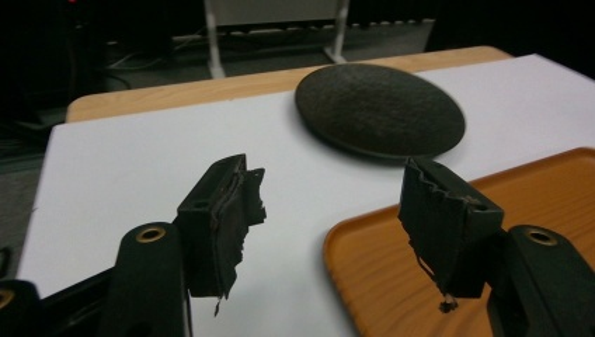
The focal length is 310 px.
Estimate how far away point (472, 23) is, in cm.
122.6
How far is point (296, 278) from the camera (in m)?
0.232
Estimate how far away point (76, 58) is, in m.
1.198
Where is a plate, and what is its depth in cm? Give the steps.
Location: (379, 111)
Opposite edges: (295, 101), (465, 122)
Apparent span = sqrt((465 - 295)^2 + (122 - 101)^2) = 171 px
Real span: about 20.5 cm
Distance = focal length * real span / apparent span = 310 * 20.5 / 171 = 37.2 cm
